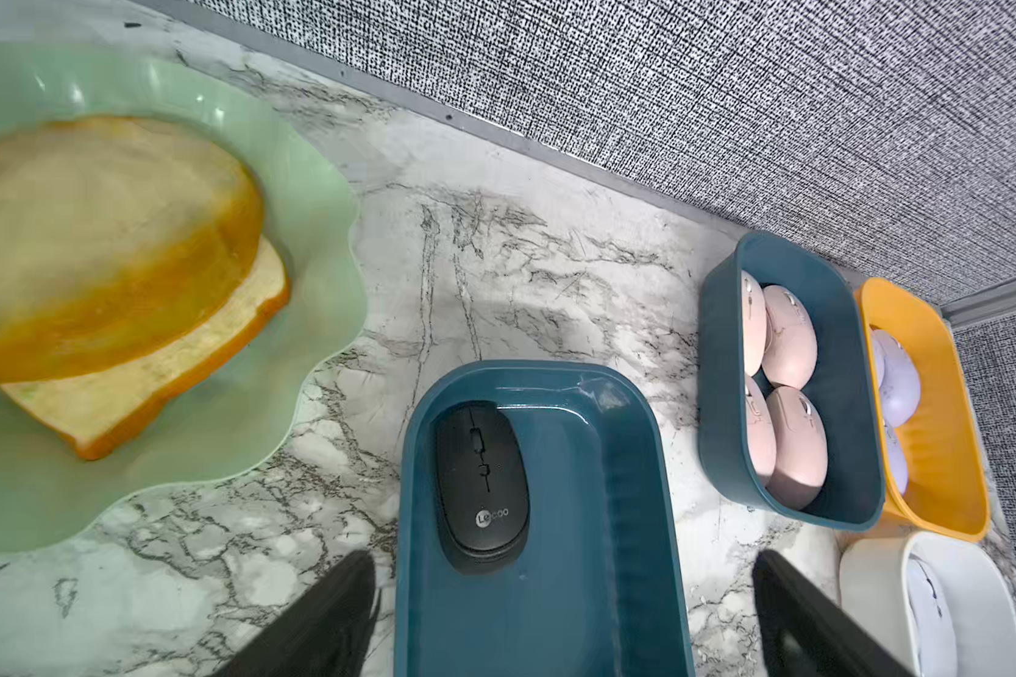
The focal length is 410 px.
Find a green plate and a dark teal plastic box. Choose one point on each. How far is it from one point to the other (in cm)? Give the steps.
Green plate: pixel (236, 428), depth ≈ 20.9 cm
Dark teal plastic box: pixel (849, 502), depth ≈ 34.7 cm
Difference in the image plane ≈ 42.2 cm
Depth difference = 34.7 − 20.9 = 13.8 cm
Straight-line distance = √(difference in the image plane² + depth difference²) = √(42.2² + 13.8²) = 44.4 cm
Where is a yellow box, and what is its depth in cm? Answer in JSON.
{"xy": [943, 504], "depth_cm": 41.8}
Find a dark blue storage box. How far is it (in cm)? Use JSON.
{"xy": [573, 621], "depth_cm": 27.1}
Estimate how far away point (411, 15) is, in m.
0.326
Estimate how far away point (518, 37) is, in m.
0.337
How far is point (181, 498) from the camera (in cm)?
21.6
